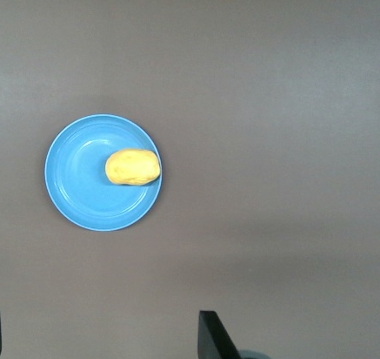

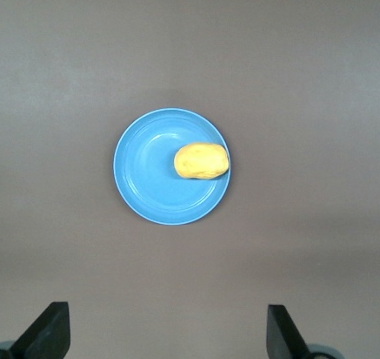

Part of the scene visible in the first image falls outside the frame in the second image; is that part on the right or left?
right
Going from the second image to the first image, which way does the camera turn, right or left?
right
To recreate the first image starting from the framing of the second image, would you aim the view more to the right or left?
right
